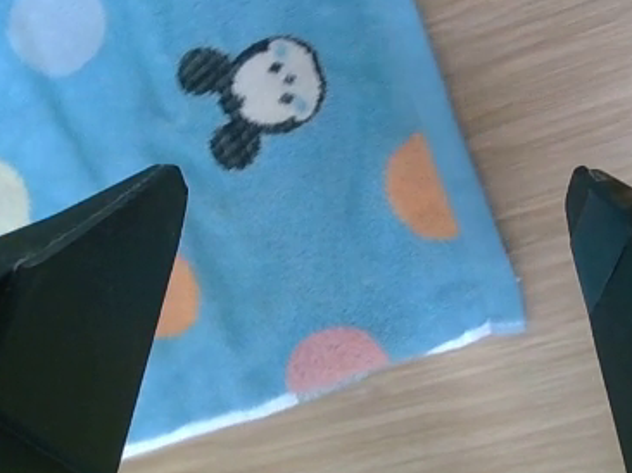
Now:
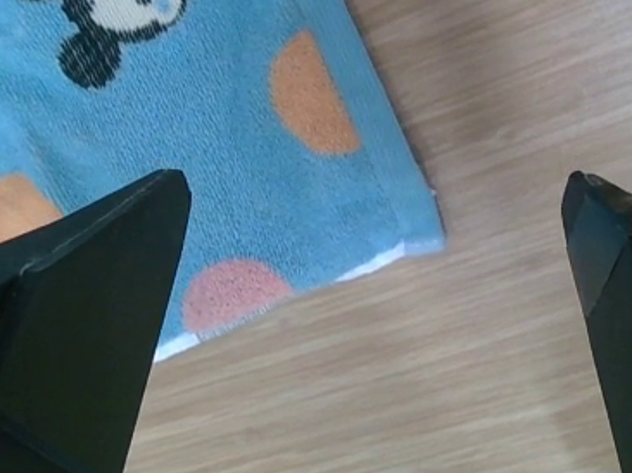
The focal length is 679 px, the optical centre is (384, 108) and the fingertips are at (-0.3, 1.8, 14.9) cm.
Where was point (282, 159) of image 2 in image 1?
[389, 241]
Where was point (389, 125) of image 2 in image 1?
[483, 216]
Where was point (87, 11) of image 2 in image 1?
[238, 106]
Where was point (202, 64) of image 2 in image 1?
[329, 156]
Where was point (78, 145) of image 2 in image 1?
[215, 218]
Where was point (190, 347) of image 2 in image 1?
[289, 407]
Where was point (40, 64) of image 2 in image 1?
[195, 147]
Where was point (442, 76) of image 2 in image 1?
[531, 178]
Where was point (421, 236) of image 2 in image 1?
[506, 317]
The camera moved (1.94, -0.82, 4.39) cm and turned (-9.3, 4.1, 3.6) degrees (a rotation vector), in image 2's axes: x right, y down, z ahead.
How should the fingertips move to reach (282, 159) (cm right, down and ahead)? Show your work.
Same point in image 1: (389, 241)
Lens distortion: small
Without the rotation = (389, 241) rotated by (9.3, -4.1, -3.6) degrees = (345, 130)
Shift in x = 345 - 282 = 63 px
Pixels from centre = 345 - 384 = -39 px
Depth = (focal length * move right - pixels from centre * move ahead) / shift = (679 * 1.94 - (-39) * 4.39) / 63 = (1317.26 - (-171.21)) / 63 = 1488.47 / 63 = 23.6 cm
Right of the camera = (x - centre x) * depth / focal length = (282 - 384) * 23.6 / 679 = -3.5 cm
Down from the camera = (y - centre y) * depth / focal length = (159 - 108) * 23.6 / 679 = 1.8 cm
From the fingertips = (right, down, depth) - fingertips = (-3.5, 1.8, 23.6) - (-0.3, 1.8, 14.9) = (-3.2, 0.0, 8.7) cm
Would closing now pinch that exact spot? no
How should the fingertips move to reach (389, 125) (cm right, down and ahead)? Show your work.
Same point in image 1: (483, 216)
Lens distortion: small
Without the rotation = (483, 216) rotated by (9.3, -4.1, -3.6) degrees = (436, 100)
Shift in x = 436 - 389 = 47 px
Pixels from centre = 436 - 384 = 52 px
Depth = (focal length * move right - pixels from centre * move ahead) / shift = (679 * 1.94 - 52 * 4.39) / 47 = (1317.26 - 228.28) / 47 = 1088.98 / 47 = 23.2 cm
Right of the camera = (x - centre x) * depth / focal length = (389 - 384) * 23.2 / 679 = 0.2 cm
Down from the camera = (y - centre y) * depth / focal length = (125 - 108) * 23.2 / 679 = 0.6 cm
From the fingertips = (right, down, depth) - fingertips = (0.2, 0.6, 23.2) - (-0.3, 1.8, 14.9) = (0.5, -1.2, 8.3) cm
Would closing now pinch that exact spot? no
